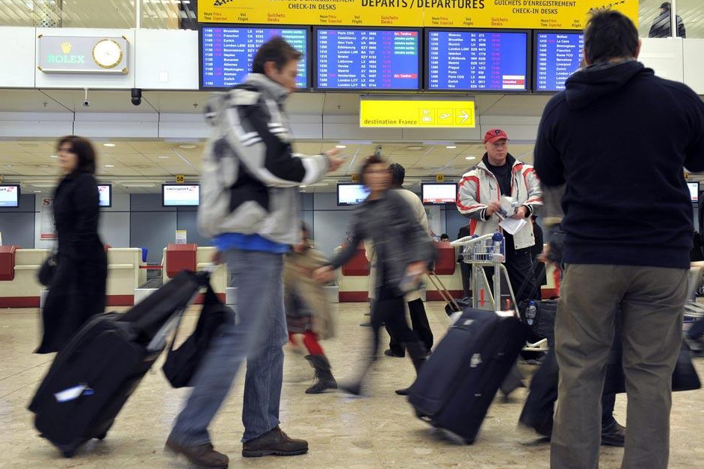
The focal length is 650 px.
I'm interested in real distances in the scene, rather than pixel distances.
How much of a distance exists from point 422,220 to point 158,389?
211 cm

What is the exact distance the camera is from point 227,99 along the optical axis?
2369mm

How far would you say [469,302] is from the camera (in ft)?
20.5

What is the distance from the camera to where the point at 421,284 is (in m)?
3.84

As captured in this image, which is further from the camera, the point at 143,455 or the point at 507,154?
the point at 507,154

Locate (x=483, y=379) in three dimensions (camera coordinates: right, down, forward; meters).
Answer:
(0.55, 0.61, 2.72)

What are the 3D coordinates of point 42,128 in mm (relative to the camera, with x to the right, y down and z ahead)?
(-4123, -1422, 8663)

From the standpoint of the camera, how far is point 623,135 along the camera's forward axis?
181 centimetres

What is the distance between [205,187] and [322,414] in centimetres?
147

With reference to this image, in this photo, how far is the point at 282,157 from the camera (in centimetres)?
227

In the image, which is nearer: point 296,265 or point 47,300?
point 47,300

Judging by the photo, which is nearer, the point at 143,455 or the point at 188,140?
the point at 143,455

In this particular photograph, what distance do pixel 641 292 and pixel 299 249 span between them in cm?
219

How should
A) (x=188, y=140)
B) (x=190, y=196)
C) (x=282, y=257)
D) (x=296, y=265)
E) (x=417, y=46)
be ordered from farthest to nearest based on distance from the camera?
(x=190, y=196) > (x=188, y=140) > (x=417, y=46) > (x=296, y=265) > (x=282, y=257)

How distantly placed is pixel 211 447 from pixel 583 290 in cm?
146

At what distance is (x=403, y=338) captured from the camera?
3601mm

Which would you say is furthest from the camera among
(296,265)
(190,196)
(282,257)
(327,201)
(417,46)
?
(327,201)

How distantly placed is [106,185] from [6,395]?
952 centimetres

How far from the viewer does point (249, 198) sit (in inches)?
90.7

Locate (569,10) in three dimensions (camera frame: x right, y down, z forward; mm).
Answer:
(2487, -2573, 7401)

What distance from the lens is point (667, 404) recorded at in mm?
1820

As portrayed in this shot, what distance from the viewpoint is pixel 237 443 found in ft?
9.03

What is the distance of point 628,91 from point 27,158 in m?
13.4
